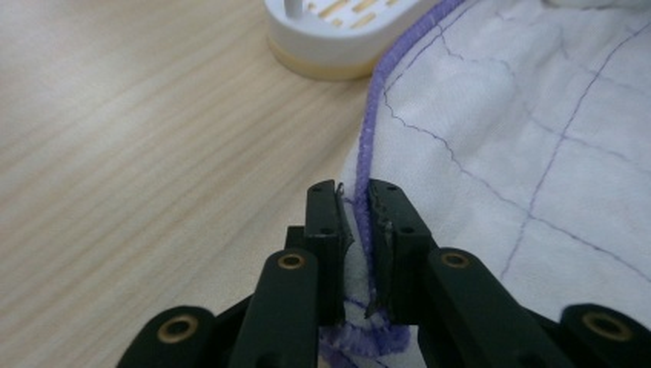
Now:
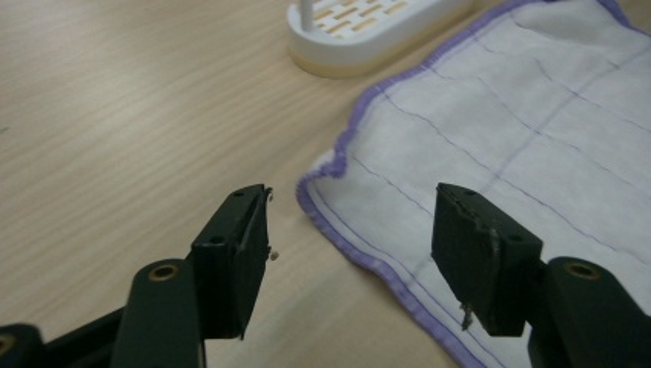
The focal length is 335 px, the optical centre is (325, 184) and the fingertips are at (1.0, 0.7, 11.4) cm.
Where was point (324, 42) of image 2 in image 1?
[317, 33]
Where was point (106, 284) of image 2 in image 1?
out of view
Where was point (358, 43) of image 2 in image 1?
[359, 36]
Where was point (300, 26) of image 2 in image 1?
[284, 12]
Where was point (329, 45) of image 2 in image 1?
[323, 37]
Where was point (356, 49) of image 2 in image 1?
[358, 43]
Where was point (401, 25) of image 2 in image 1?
[407, 13]
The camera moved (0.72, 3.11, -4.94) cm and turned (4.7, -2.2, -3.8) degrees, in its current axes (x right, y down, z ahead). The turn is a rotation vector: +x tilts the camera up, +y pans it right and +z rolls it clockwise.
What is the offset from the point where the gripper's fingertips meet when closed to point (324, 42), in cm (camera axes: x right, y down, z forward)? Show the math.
Match in image 1: (317, 33)
Lens distortion: small
Corrected for the turn = (317, 33) rotated by (-4.7, 2.2, 3.8) degrees = (339, 65)
Disparity in y = 65 − 42 = 23 px
Pixels from centre = 65 − 184 = -119 px
Depth = (focal length × move down − pixels from centre × move ahead) ÷ disparity = (335 × 3.11 − (-119) × (-4.94)) ÷ 23 = (1041.85 − 587.86) ÷ 23 = 453.99 ÷ 23 = 19.7 cm
Right of the camera = (x − centre x) × depth ÷ focal length = (324 − 325) × 19.7 ÷ 335 = -0.1 cm
Down from the camera = (y − centre y) × depth ÷ focal length = (42 − 184) × 19.7 ÷ 335 = -8.4 cm
From the fingertips = (right, down, depth) − fingertips = (-0.1, -8.4, 19.7) − (1.0, 0.7, 11.4) = (-1.1, -9.1, 8.3) cm
Between the fingers? no
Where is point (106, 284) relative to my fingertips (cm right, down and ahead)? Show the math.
Match in image 1: out of view, so can't triangulate
Estimated depth ≈ 14.3 cm
Right of the camera ≈ -9.5 cm
Down from the camera ≈ 4.3 cm
From the fingertips = (right, down, depth) − fingertips = (-9.5, 4.3, 14.3) − (1.0, 0.7, 11.4) = (-10.5, 3.6, 2.9) cm
Between the fingers? no
